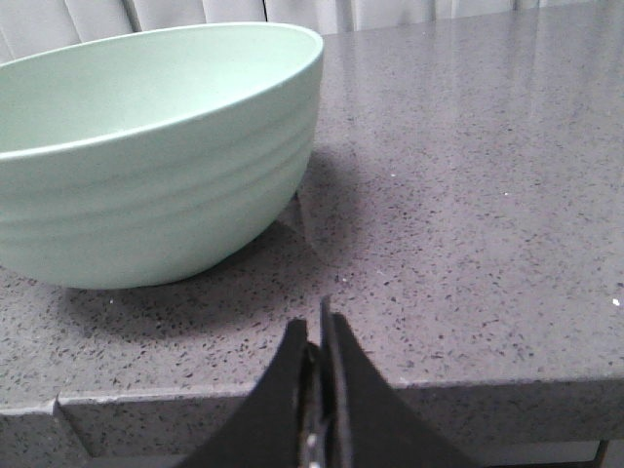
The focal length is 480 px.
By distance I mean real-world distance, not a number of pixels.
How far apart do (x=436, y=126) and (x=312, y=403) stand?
32.4 centimetres

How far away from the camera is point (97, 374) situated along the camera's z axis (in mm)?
200

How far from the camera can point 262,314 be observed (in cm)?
21.7

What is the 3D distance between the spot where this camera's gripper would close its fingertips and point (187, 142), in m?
0.085

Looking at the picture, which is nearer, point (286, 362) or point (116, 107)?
point (286, 362)

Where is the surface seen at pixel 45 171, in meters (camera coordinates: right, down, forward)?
(-0.081, -0.016, 0.150)

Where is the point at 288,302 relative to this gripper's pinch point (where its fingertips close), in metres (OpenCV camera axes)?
(-0.013, 0.005, 0.106)

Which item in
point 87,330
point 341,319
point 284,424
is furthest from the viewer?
point 87,330

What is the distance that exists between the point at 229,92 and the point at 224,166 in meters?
0.158

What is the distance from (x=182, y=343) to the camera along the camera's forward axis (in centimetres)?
20.8

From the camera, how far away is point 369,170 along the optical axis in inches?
12.88

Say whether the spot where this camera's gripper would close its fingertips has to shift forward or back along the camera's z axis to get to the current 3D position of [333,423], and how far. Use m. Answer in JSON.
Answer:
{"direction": "back", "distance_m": 0.034}

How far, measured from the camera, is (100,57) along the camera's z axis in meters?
0.307

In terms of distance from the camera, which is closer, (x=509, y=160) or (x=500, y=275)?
(x=500, y=275)

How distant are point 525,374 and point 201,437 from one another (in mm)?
126

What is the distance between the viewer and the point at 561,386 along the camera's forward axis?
0.562 feet

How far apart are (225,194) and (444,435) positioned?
125 millimetres

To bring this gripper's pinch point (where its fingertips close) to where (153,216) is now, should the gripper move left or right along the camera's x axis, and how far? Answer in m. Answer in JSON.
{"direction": "left", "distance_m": 0.059}

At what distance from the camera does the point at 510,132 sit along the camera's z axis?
34.9cm

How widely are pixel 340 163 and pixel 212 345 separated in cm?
17.8

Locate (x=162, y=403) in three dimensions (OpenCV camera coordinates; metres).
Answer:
(-0.057, 0.070, 0.188)

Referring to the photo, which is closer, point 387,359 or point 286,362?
point 286,362

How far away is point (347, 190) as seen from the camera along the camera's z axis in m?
0.307

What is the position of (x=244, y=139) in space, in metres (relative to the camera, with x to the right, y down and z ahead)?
(-0.023, -0.030, 0.174)

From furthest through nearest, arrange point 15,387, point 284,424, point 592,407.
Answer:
point 15,387 > point 592,407 > point 284,424

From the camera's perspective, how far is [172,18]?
0.727 m

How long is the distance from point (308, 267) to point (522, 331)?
101 mm
